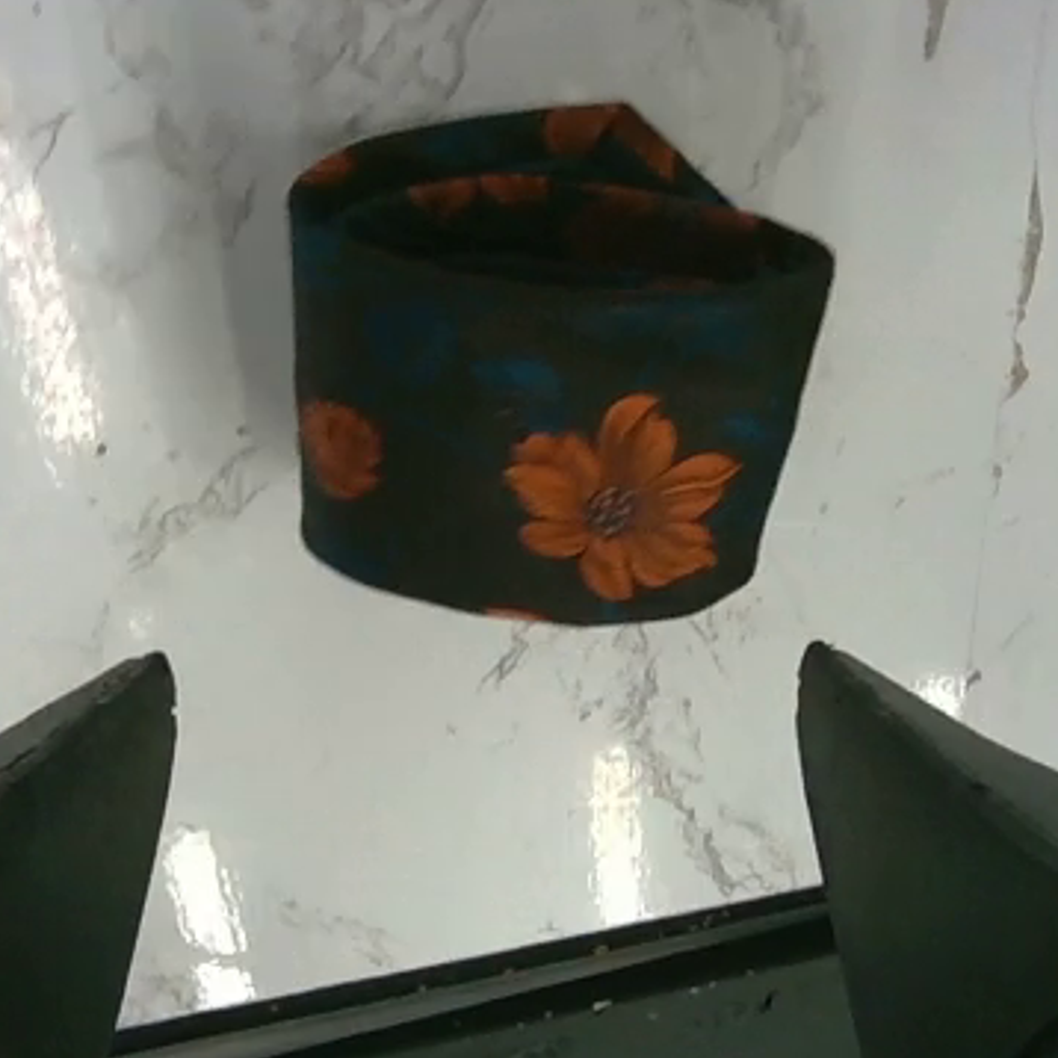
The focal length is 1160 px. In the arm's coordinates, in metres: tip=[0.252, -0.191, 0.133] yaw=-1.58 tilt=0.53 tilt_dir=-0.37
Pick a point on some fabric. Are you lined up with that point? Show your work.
Fabric: at (557, 341)
Where the gripper would land: (416, 497)
Error right in the picture: about 0.023 m
Error up in the picture: about 0.030 m
Picture right, in the arm's axes = (cos(yaw), sin(yaw)) = (cos(-1.58), sin(-1.58)) = (-0.009, -1.000)
Picture up, in the arm's axes = (-sin(yaw), cos(yaw)) = (1.000, -0.009)
Move = error right * picture right + error up * picture up = 0.023 * (-0.009, -1.000) + 0.030 * (1.000, -0.009) = (0.030, -0.023) m
Target = tip + move = (0.252, -0.191) + (0.030, -0.023) = (0.282, -0.214) m
Length of the move = sqrt(0.030^2 + (-0.023)^2) = 0.038 m
Lined up (within 0.02 m)? 0.038 >= 0.02, so no
